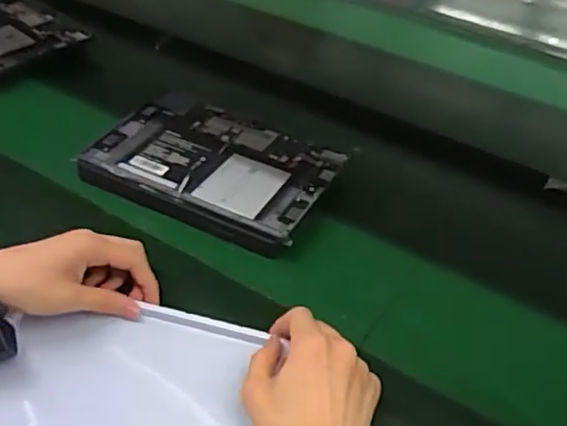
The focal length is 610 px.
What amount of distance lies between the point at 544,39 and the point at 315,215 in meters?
0.59

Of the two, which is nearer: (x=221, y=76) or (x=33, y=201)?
(x=33, y=201)

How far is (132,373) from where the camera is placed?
50.7cm

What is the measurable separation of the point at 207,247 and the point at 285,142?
0.529ft

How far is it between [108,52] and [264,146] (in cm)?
34.5

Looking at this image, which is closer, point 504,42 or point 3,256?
point 3,256

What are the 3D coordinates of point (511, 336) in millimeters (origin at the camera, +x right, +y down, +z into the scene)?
(195, 105, 517)

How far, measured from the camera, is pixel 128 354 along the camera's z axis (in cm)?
51.3

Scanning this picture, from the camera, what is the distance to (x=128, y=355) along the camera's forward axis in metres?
0.51

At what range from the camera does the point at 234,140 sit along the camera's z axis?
698mm

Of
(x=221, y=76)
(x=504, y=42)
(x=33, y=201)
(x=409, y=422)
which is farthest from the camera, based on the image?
(x=504, y=42)

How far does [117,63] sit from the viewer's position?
89.3 cm

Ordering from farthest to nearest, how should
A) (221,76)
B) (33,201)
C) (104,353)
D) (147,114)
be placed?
1. (221,76)
2. (147,114)
3. (33,201)
4. (104,353)

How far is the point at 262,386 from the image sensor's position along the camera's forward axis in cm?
42.3

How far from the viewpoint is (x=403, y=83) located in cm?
115.3

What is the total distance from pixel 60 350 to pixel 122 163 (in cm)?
22.5

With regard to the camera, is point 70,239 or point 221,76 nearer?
point 70,239

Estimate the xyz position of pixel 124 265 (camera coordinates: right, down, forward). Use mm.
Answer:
(-132, 44, 516)

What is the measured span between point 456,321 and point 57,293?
1.093 feet

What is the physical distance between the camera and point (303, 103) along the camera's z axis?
2.767ft

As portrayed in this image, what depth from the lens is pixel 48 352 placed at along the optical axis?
0.50 m

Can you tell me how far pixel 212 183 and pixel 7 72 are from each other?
36.4cm

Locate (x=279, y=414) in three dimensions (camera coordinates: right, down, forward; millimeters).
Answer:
(-3, 135, 407)
